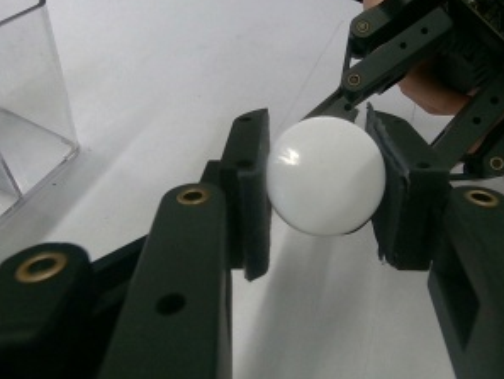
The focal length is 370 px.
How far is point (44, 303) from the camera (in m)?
0.053
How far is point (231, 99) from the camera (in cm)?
26.3
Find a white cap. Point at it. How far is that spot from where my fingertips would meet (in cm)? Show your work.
Where the fingertips would meet: pixel (308, 160), depth ≈ 10.8 cm
White cap: pixel (323, 175), depth ≈ 9.2 cm
Forward = object depth − fingertip depth = 9.2 − 10.8 = -1.6 cm
Right of the fingertips ≈ 0.3 cm
Down from the fingertips ≈ 0.4 cm
Total distance = √(forward² + right² + down²) = √((-1.6)² + 0.3² + 0.4²) = 1.7 cm
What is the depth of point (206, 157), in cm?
22.5
